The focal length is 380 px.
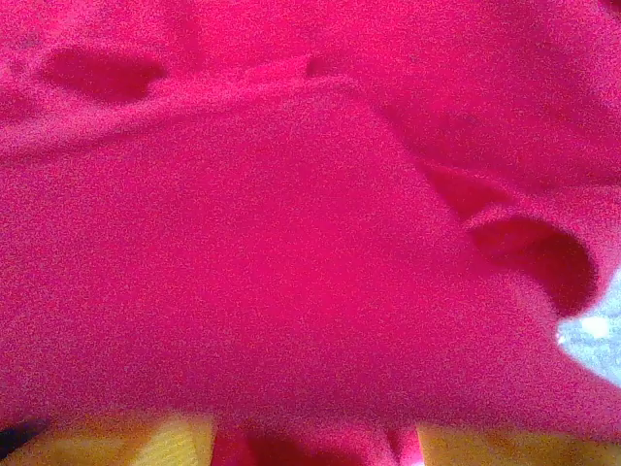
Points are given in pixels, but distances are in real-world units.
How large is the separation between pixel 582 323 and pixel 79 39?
0.641 ft

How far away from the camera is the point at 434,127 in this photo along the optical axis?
0.112 meters

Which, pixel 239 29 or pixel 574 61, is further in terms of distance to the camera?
pixel 239 29

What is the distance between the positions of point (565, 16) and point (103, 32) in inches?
5.35

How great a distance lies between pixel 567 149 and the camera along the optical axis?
0.327ft

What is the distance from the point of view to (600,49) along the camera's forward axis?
8.4cm

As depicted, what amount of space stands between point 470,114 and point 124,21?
0.115 m

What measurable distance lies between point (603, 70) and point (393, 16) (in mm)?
54

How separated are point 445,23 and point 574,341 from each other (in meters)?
0.111

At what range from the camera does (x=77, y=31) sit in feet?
0.418

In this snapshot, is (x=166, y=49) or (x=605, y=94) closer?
(x=605, y=94)

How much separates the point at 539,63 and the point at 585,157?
0.027 metres

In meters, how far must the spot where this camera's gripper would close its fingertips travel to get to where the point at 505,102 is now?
0.088

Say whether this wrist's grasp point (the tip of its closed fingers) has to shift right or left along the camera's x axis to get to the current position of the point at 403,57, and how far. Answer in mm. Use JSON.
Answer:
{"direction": "right", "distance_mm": 25}

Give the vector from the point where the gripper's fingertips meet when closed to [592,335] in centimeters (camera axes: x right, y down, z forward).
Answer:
(9.4, -0.1, 3.3)

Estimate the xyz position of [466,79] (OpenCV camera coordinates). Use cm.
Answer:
(4.2, -4.2, 10.3)

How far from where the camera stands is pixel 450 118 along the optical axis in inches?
4.33

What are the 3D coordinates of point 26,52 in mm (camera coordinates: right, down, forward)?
(-114, -72, 150)

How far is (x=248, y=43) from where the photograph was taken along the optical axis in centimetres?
12.5

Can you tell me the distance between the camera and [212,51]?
0.129m

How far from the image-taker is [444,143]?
0.370 ft

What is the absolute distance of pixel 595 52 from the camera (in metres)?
0.085

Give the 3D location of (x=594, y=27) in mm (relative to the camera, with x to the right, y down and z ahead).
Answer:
(62, -45, 83)
